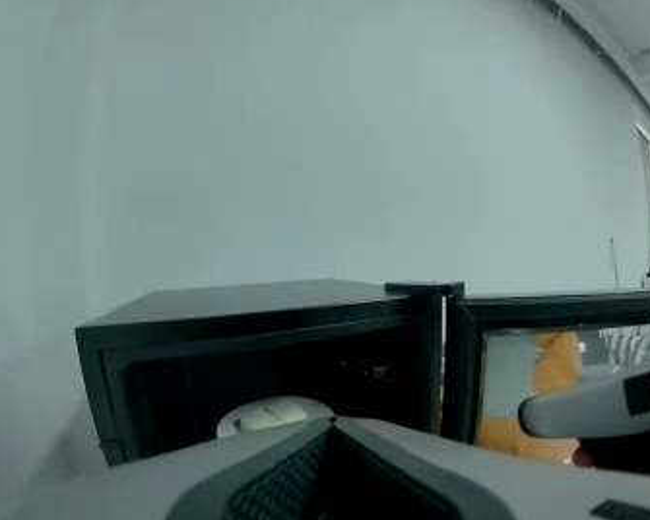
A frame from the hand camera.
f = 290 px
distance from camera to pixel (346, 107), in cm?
It's 80.6 cm away.
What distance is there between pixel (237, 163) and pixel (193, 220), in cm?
Close to 17.6 cm.
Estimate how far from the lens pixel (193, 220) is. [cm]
Around 65.9 cm.
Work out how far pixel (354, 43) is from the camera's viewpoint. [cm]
It's 82.4 cm away.
